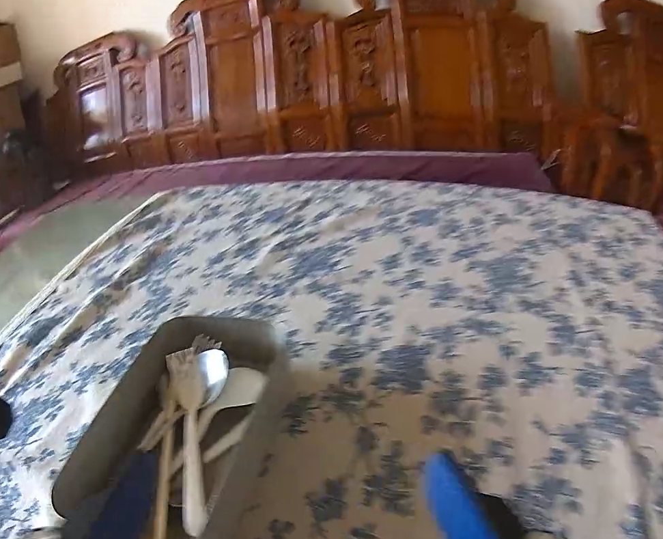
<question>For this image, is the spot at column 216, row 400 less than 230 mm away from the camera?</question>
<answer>nope</answer>
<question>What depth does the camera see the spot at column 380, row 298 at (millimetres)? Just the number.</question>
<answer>444</answer>
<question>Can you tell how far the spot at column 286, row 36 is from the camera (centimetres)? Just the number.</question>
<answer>129.1</answer>
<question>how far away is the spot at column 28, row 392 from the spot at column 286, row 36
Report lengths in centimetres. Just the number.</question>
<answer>133.4</answer>
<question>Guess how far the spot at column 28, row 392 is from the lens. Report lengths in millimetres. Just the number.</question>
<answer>362</answer>
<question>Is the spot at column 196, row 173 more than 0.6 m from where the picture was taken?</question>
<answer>yep</answer>
